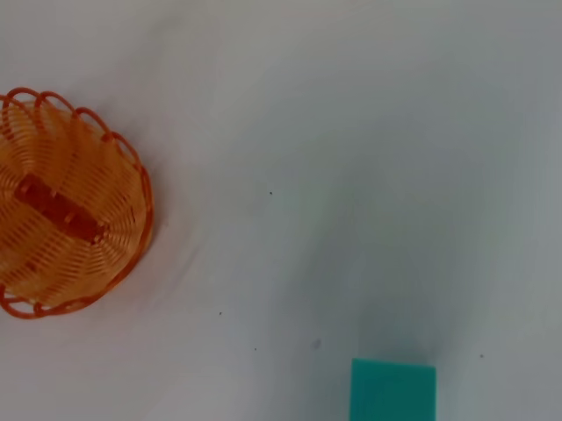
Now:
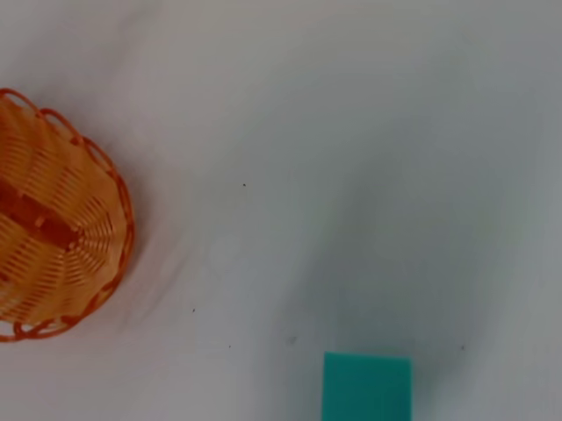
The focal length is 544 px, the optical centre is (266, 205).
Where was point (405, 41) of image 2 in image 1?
[428, 52]
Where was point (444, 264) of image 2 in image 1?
[461, 267]
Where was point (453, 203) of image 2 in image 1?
[471, 209]
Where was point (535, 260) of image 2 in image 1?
[548, 266]
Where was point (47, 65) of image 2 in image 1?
[79, 63]
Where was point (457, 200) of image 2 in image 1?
[475, 206]
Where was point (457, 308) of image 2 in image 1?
[472, 309]
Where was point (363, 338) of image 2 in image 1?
[382, 336]
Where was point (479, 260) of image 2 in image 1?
[494, 265]
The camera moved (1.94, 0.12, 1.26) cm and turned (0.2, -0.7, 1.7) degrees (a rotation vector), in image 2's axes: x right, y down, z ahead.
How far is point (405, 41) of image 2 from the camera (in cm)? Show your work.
Same point in image 1: (428, 52)
Lens distortion: small
With the camera's turn undone = (428, 52) rotated by (-0.2, 0.7, -1.7) degrees = (430, 49)
Parallax in x = 430 - 405 = 25 px
Pixels from centre = 430 - 266 = 164 px
Depth = (focal length * move right - pixels from centre * move ahead) / parallax = (544 * 1.94 - 164 * 1.26) / 25 = (1055.36 - 206.64) / 25 = 848.72 / 25 = 33.9 cm
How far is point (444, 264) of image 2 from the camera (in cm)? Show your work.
Same point in image 1: (461, 267)
Lens distortion: small
With the camera's turn undone = (461, 267) rotated by (-0.2, 0.7, -1.7) degrees = (470, 263)
Parallax in x = 470 - 444 = 26 px
Pixels from centre = 470 - 266 = 204 px
Depth = (focal length * move right - pixels from centre * move ahead) / parallax = (544 * 1.94 - 204 * 1.26) / 26 = (1055.36 - 257.04) / 26 = 798.32 / 26 = 30.7 cm
